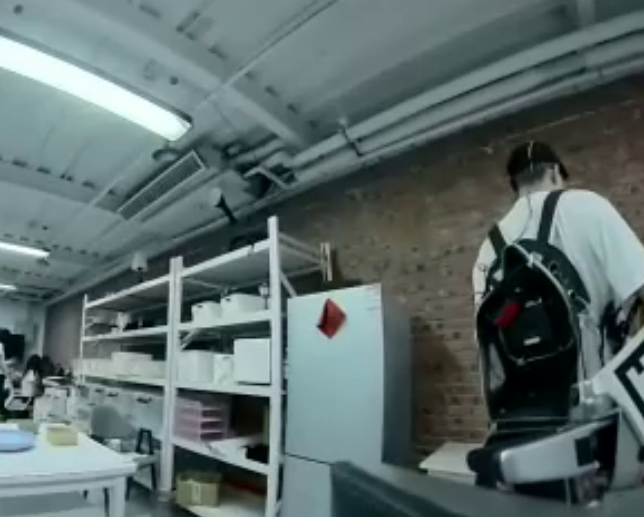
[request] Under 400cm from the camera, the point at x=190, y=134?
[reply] yes
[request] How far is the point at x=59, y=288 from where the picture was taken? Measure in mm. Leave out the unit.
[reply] 4675
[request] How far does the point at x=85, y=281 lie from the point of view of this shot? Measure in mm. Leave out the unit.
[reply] 4681
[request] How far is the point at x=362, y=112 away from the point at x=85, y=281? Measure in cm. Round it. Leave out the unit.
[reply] 487
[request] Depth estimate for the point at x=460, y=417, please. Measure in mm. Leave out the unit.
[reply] 1945
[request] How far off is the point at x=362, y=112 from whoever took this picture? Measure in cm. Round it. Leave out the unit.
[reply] 266
